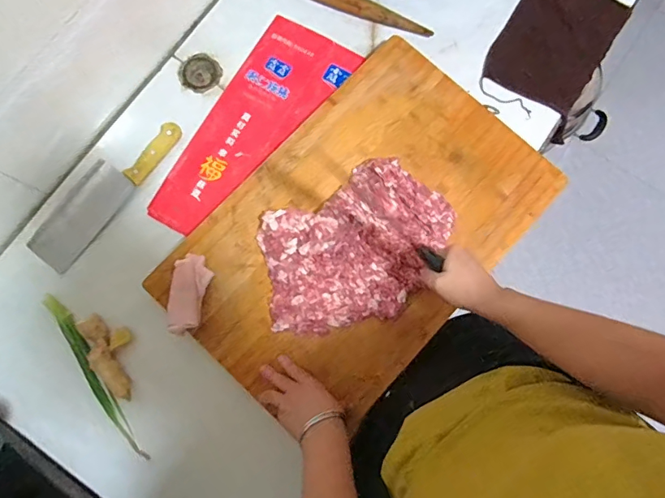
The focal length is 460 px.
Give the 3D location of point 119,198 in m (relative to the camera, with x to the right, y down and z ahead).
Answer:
(-0.330, -0.079, 0.728)

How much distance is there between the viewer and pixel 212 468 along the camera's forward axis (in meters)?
0.677

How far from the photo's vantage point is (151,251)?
719mm

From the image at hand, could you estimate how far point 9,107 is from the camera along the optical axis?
0.658m

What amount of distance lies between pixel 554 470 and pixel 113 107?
0.801 meters

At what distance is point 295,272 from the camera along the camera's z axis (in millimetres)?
673

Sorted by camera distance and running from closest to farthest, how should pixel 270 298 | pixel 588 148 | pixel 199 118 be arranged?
1. pixel 270 298
2. pixel 199 118
3. pixel 588 148

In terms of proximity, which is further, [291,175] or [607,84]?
[607,84]

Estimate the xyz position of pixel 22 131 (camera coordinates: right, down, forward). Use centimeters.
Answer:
(-44.4, -16.8, 67.8)

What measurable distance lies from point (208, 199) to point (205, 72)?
229mm

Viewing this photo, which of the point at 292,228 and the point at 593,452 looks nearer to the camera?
the point at 593,452

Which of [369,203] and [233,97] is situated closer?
[369,203]

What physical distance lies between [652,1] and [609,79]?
32.1cm

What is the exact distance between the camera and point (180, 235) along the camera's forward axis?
0.728 meters

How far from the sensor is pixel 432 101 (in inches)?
28.51

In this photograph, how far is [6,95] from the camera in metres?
0.651

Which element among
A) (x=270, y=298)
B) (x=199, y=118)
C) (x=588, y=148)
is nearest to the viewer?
(x=270, y=298)

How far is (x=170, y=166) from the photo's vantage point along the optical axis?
0.742m

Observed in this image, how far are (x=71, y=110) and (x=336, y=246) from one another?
46.7 centimetres

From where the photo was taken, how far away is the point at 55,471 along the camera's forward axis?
64.4 cm

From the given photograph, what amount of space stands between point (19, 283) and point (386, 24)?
0.718 meters

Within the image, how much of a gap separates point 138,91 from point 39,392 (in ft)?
1.639

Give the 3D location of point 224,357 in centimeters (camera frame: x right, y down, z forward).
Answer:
(-15.6, 15.7, 67.2)
